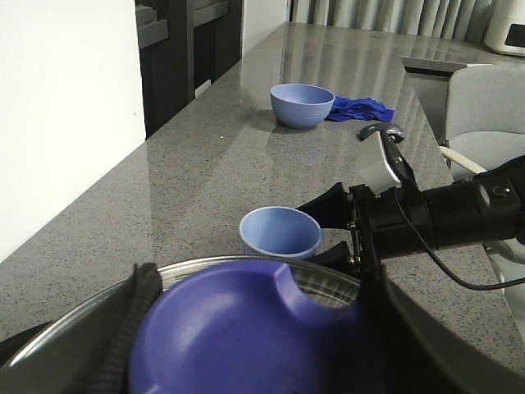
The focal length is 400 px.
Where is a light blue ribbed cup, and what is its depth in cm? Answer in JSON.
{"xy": [280, 231], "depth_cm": 44.1}
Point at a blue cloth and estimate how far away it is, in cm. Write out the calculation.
Pixel: (345, 108)
Endpoints: (360, 98), (360, 119)
Size in pixels = 119 - 98 = 21 px
Actual size: about 5.4 cm
Distance from the camera = focal length * actual size / size in pixels = 400 * 5.4 / 21 = 102.9 cm
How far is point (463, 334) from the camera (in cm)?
43.8
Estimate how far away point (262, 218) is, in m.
0.432
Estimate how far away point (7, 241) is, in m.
0.472
